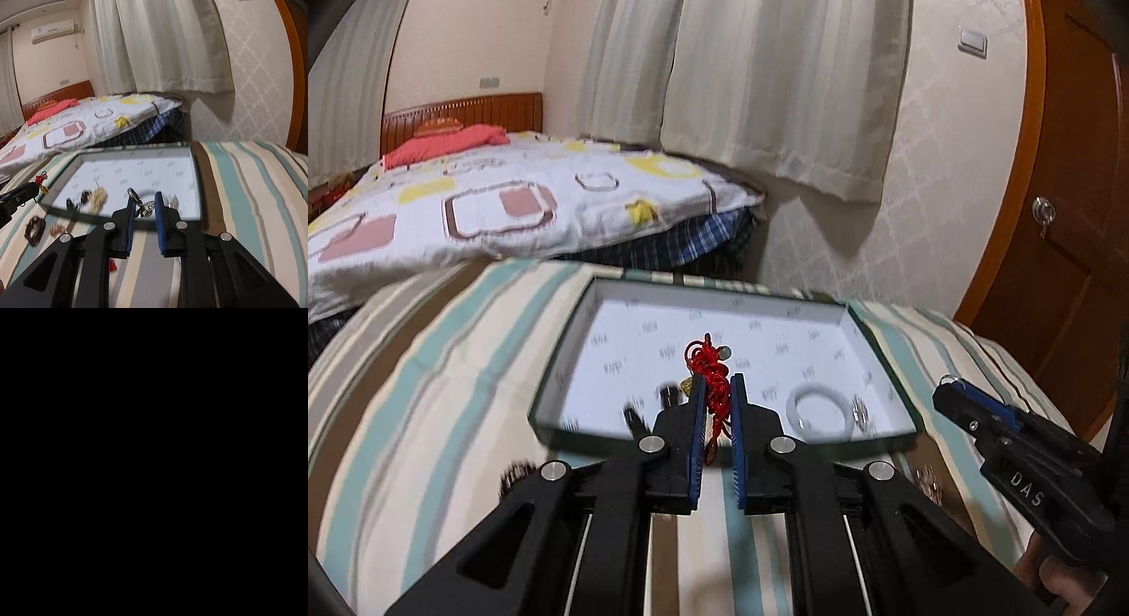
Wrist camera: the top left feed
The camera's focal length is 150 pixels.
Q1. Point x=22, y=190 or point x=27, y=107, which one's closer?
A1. point x=22, y=190

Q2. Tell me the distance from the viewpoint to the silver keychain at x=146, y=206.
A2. ~12.3 centimetres

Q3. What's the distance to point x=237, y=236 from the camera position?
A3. ~16.3 centimetres

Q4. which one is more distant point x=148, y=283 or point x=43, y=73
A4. point x=43, y=73

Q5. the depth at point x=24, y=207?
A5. ~25.0 centimetres

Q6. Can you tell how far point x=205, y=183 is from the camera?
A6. ~27.3 centimetres

